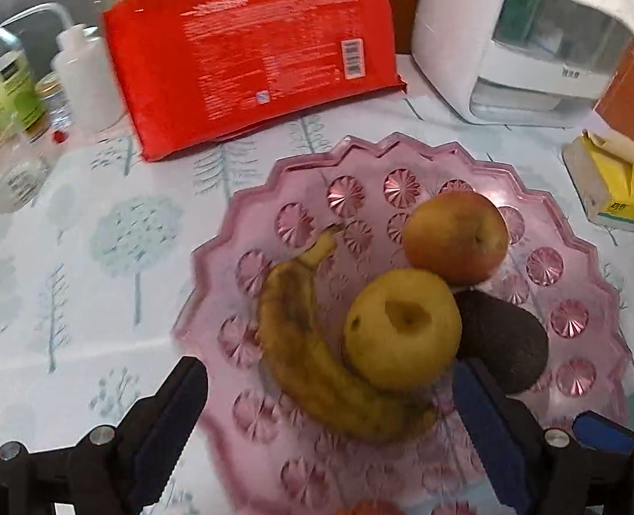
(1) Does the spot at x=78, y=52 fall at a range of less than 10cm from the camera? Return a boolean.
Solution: false
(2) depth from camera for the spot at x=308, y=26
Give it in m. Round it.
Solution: 0.28m
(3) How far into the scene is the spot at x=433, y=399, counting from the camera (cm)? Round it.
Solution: 21cm
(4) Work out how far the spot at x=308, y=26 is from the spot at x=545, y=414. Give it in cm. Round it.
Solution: 36cm
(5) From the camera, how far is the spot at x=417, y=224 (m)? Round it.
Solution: 0.21m
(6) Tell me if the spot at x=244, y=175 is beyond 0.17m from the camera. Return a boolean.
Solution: true
